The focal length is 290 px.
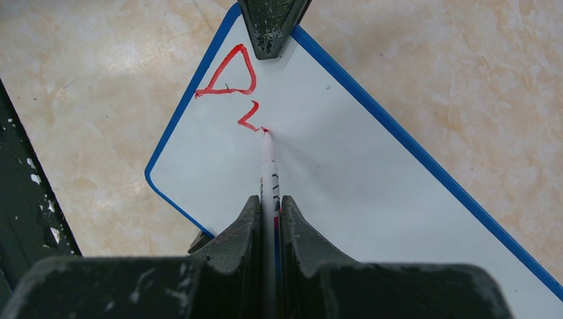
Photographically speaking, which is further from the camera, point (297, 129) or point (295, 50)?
point (297, 129)

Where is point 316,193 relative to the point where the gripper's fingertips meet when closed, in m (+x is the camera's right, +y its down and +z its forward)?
(0.029, 0.002, 0.055)

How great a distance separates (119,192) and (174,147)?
0.120 metres

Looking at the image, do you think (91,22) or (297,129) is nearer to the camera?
(297,129)

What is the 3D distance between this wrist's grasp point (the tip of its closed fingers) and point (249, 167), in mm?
67

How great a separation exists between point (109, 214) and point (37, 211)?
0.068 meters

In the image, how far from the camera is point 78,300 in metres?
0.030

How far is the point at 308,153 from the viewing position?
18.6 cm

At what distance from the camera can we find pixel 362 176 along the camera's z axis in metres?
0.183

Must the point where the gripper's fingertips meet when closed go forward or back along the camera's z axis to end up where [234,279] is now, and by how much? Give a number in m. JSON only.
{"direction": "back", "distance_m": 0.107}

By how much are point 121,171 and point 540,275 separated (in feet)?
1.192

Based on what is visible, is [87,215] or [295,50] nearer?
[295,50]

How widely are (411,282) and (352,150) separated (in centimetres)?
14.7

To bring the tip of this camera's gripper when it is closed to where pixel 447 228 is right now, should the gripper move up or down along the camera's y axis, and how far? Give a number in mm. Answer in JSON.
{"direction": "down", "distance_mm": 24}

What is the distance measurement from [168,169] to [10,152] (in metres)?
0.178

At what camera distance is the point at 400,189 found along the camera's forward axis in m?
0.181

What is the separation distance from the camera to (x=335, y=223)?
0.214 m

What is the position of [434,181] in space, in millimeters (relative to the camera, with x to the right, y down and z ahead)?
(92, 12, 171)

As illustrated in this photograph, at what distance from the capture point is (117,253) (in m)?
0.302

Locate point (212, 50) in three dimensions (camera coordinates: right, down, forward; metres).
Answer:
(-0.041, -0.067, 0.171)

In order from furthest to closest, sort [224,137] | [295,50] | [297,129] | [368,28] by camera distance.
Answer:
[368,28] → [224,137] → [297,129] → [295,50]

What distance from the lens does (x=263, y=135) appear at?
185mm

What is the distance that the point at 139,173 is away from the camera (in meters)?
0.306

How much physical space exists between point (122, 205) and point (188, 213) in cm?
8.3

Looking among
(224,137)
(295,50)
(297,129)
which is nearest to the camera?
(295,50)

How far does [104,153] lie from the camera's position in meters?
0.301

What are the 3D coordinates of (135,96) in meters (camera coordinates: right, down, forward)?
(-0.157, -0.070, 0.306)
